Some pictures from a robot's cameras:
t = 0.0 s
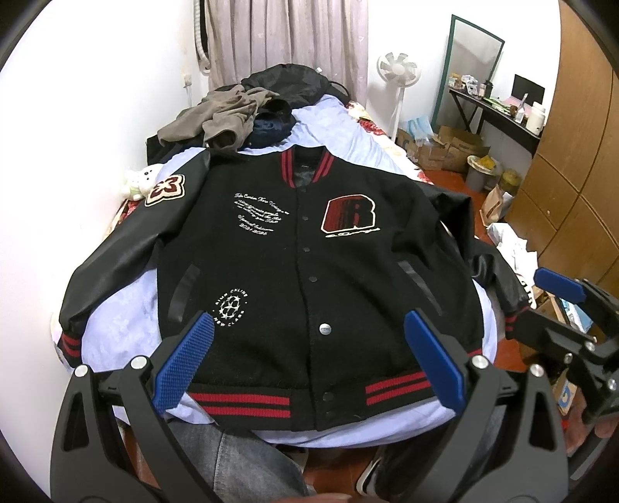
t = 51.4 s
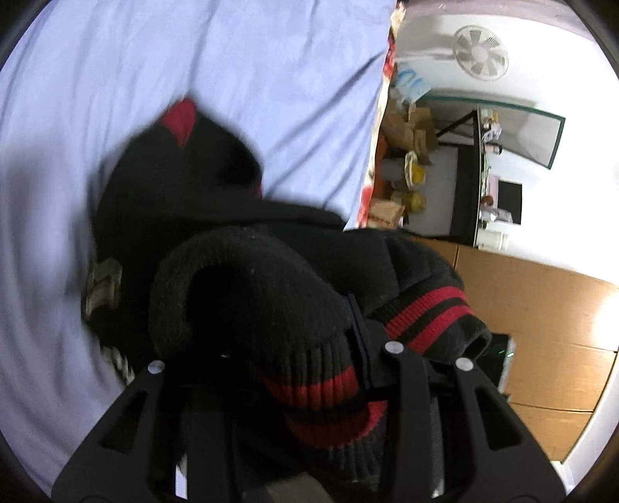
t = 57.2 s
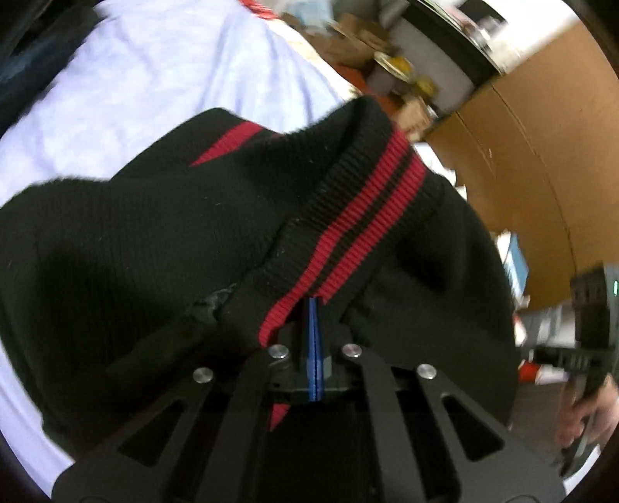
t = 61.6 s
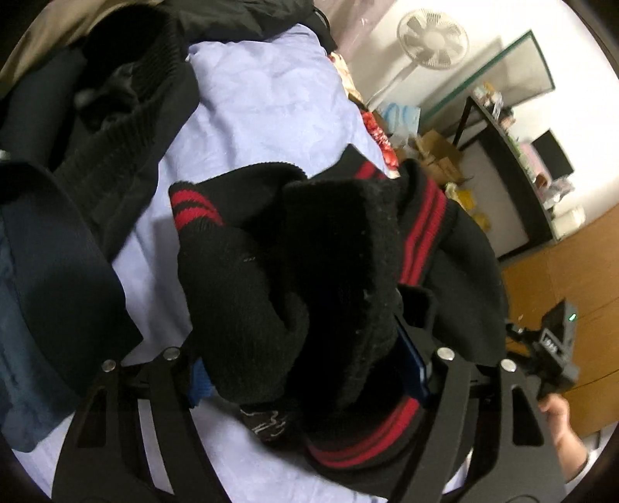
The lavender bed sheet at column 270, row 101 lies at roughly two hundred twenty-seven millimetres from the camera.
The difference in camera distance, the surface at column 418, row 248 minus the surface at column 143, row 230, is forty-three millimetres.
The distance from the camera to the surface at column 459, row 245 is one hundred ninety-four millimetres.
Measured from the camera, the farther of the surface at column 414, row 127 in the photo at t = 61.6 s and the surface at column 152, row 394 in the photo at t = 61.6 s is the surface at column 414, row 127 in the photo at t = 61.6 s.
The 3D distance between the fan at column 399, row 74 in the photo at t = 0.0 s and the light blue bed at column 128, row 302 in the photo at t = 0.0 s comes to one thousand nine hundred twenty-eight millimetres.
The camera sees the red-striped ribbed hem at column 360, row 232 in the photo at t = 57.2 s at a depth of one hundred nine millimetres.
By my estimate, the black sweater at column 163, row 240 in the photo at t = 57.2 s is one hundred millimetres from the camera.
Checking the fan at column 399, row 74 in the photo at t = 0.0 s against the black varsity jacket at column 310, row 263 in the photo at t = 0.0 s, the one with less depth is the black varsity jacket.
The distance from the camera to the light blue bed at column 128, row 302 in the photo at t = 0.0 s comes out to two hundred fifty-four millimetres.
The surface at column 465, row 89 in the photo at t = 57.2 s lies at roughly one thousand one millimetres from the camera.
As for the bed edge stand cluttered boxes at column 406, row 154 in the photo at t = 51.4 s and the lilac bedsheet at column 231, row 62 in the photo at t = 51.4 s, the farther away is the bed edge stand cluttered boxes.
